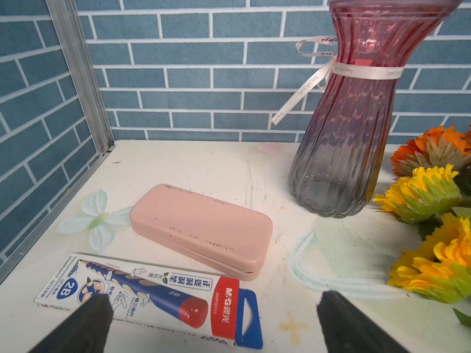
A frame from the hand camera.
When listing objects in order starting from the image's left edge, does the plum-purple vase come after or before the gripper? -> after
Would it be wrong to say the plum-purple vase is in the right half of the picture? -> no
